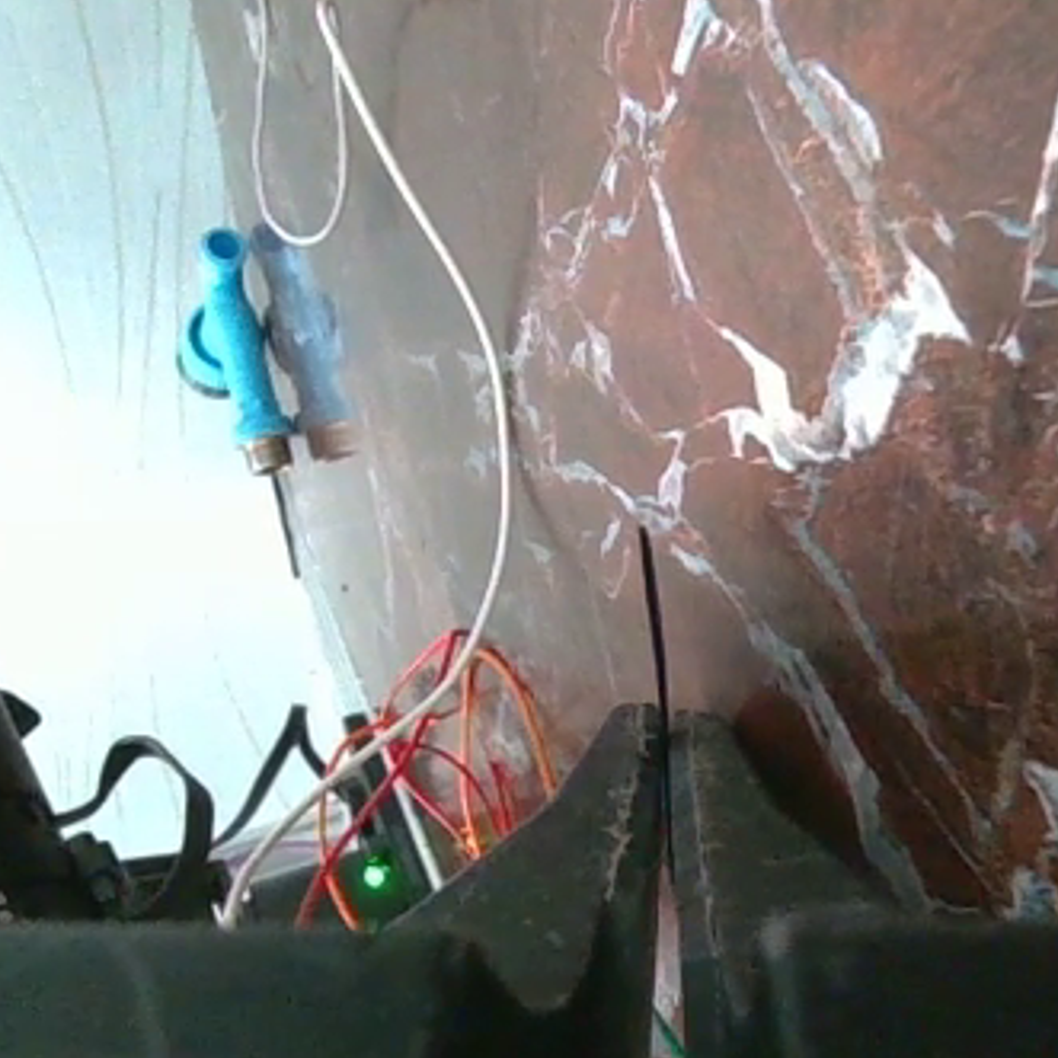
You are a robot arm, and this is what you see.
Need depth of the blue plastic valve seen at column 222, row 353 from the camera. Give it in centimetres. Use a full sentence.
Relative to the camera, the blue plastic valve seen at column 222, row 353 sits at a depth of 57.1 centimeters.
